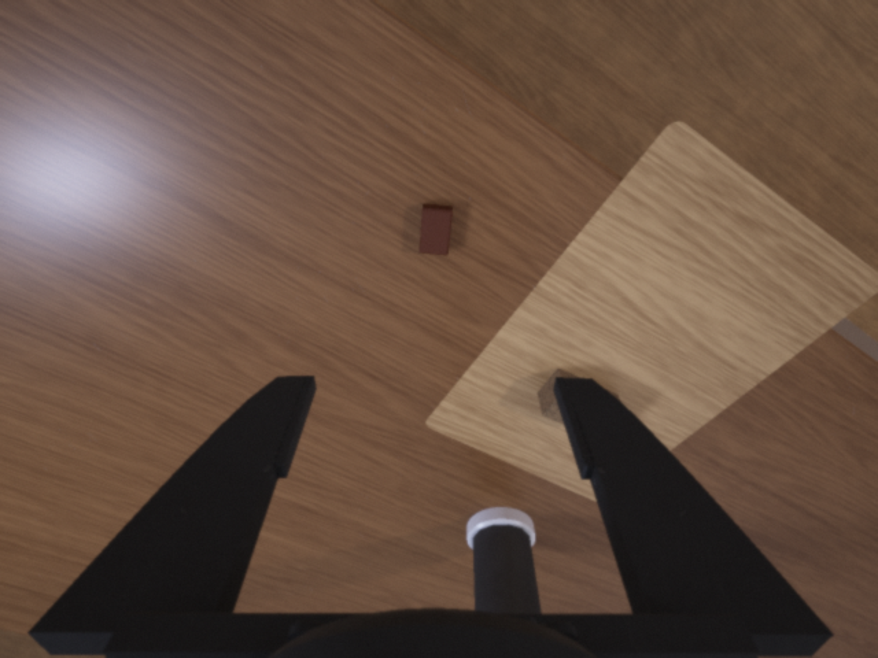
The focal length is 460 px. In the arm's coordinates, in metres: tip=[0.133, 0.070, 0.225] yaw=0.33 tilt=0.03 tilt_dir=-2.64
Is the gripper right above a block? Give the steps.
Block: at (435, 229)
Going straight down, the gripper lands at: (447, 153)
Offset right in the image ≈ -0.009 m
Offset up in the image ≈ -0.057 m
Image right, in the arm's axes = (cos(yaw), sin(yaw)) = (cos(0.33), sin(0.33)) = (0.946, 0.324)
Image up, in the arm's axes = (-sin(yaw), cos(yaw)) = (-0.324, 0.946)
Move = offset right × image right + offset up × image up = -0.009 × (0.946, 0.324) + (-0.057) × (-0.324, 0.946) = (0.010, -0.057) m
New position = tip + move = (0.133, 0.070) + (0.010, -0.057) = (0.143, 0.013) m
Length of the move = √(0.010² + (-0.057)²) = 0.058 m
Lined up (within 0.02 m)? 0.058 ≥ 0.02, so no
